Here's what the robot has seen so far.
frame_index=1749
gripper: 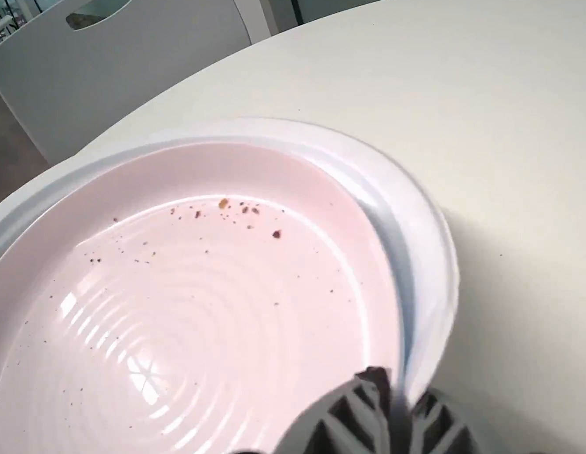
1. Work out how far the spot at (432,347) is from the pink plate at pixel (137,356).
11.7 cm
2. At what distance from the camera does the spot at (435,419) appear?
8.9 cm
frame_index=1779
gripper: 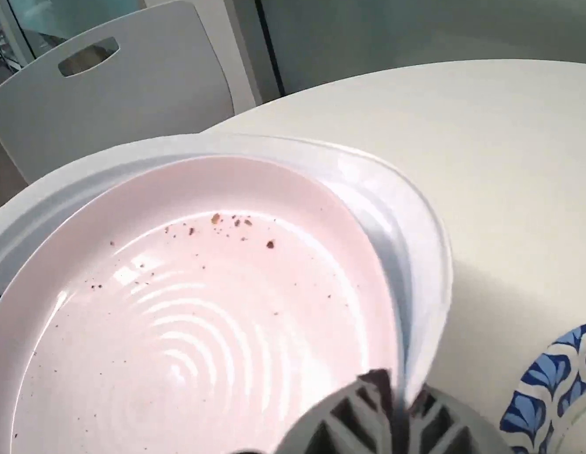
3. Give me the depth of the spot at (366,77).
55.0 cm
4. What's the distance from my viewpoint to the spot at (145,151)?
21.7 cm
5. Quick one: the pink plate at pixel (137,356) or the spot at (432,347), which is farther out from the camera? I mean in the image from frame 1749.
the pink plate at pixel (137,356)
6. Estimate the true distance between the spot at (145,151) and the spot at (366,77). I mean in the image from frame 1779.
40.3 cm
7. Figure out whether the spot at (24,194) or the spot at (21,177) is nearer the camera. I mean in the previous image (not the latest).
the spot at (24,194)
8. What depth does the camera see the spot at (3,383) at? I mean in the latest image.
17.5 cm
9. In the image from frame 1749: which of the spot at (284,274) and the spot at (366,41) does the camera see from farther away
the spot at (366,41)
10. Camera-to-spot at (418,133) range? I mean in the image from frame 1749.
26.9 cm
